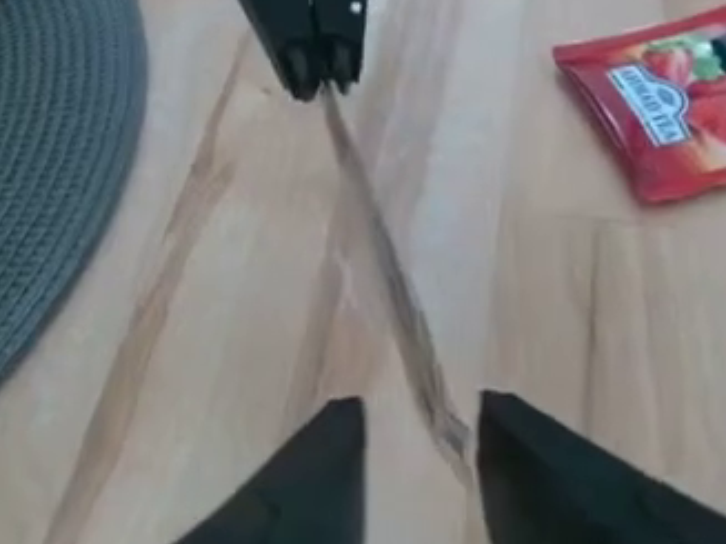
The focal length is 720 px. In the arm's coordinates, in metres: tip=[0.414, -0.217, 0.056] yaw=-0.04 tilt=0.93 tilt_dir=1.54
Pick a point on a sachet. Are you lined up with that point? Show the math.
Sachet: at (387, 280)
Where the gripper would land if lowered straight down: (398, 518)
Error right in the picture ≈ 0.000 m
Error up in the picture ≈ 0.062 m
Picture right, in the arm's axes = (cos(yaw), sin(yaw)) = (cos(-0.04), sin(-0.04)) = (0.999, -0.040)
Picture up, in the arm's axes = (-sin(yaw), cos(yaw)) = (0.040, 0.999)
Move = error right × picture right + error up × picture up = 0.000 × (0.999, -0.040) + 0.062 × (0.040, 0.999) = (0.002, 0.062) m
Target = tip + move = (0.414, -0.217) + (0.002, 0.062) = (0.416, -0.155) m
Length of the move = √(0.002² + 0.062²) = 0.062 m
Lined up (within 0.02 m)? 0.062 ≥ 0.02, so no
